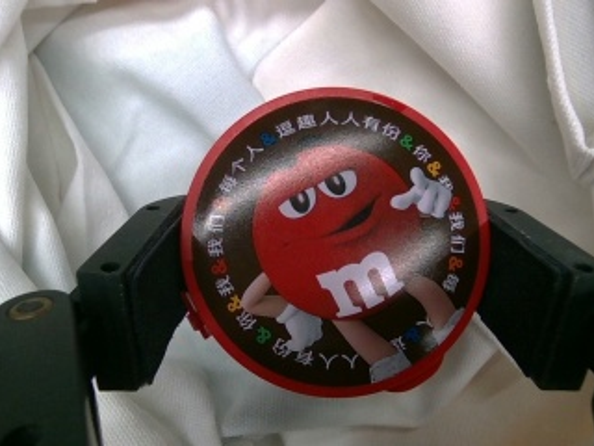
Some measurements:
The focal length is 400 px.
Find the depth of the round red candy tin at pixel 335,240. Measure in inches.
Approx. 3.1in.
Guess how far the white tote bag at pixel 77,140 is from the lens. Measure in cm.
Approx. 15.7cm.
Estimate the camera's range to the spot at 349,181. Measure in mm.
Approx. 80mm.
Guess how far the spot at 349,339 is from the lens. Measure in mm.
Approx. 79mm.
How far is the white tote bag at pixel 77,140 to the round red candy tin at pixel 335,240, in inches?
Approx. 5.0in.
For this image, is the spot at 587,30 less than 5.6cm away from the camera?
No.
